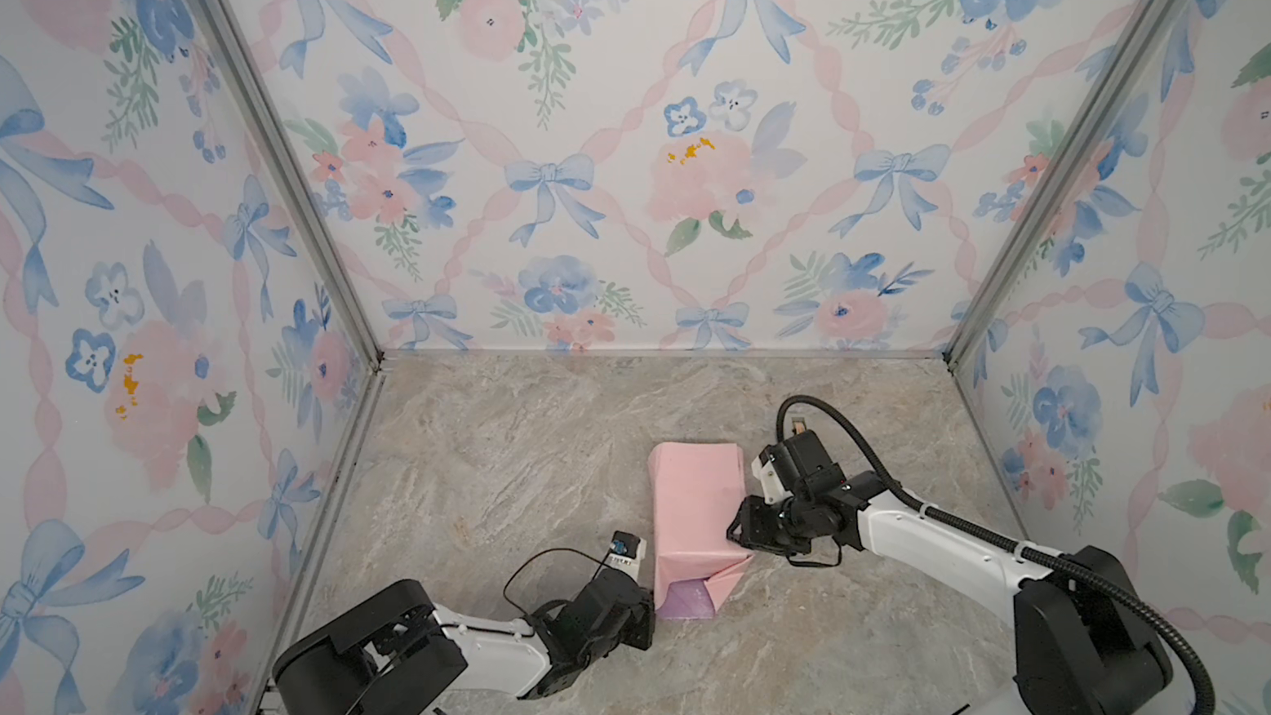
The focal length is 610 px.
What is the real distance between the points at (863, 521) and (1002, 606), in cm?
15.2
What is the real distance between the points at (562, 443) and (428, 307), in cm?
39.1
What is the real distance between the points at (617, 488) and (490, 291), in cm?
45.4
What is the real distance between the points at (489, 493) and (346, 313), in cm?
46.1
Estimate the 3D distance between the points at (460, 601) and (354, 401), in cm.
53.2
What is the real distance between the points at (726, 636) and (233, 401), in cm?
76.8
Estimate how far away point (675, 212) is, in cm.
105.3
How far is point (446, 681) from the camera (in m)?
0.464
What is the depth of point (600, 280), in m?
1.161
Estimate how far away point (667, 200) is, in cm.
103.6
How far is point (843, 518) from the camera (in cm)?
65.5
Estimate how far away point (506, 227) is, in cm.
106.5
